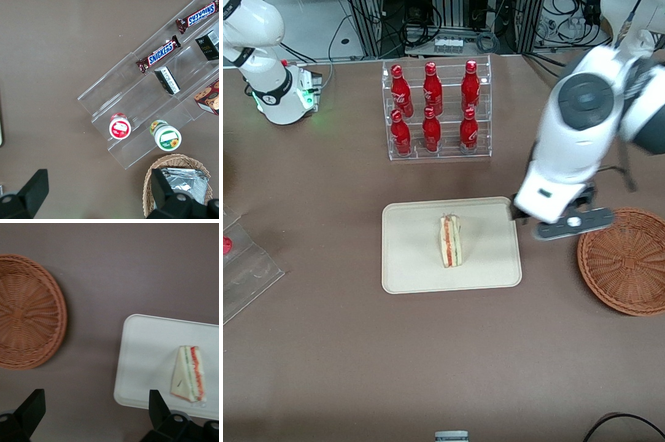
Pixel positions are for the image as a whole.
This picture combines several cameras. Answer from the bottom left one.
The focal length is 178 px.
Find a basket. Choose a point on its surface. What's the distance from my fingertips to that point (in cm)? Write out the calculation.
Where the fingertips would meet: at (98, 391), depth ≈ 16.3 cm
Basket: at (13, 310), depth ≈ 48.6 cm
Ahead = object depth − fingertip depth = 48.6 − 16.3 = 32.3 cm
Right of the fingertips ≈ -26.0 cm
Down from the fingertips ≈ -12.0 cm
Total distance = √(ahead² + right² + down²) = √(32.3² + (-26.0)² + (-12.0)²) = 43.2 cm
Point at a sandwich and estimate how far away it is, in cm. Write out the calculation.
Position in the image: (188, 374)
Edge pixels: (188, 345), (188, 401)
Apparent size = 401 − 345 = 56 px
Physical size ≈ 14.5 cm
Depth = focal length × physical size ÷ apparent size = 178 × 14.5 ÷ 56 = 46.1 cm
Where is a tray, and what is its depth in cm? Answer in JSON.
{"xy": [147, 360], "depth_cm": 49.3}
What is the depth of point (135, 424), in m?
0.528
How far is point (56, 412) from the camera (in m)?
0.542
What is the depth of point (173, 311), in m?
0.467
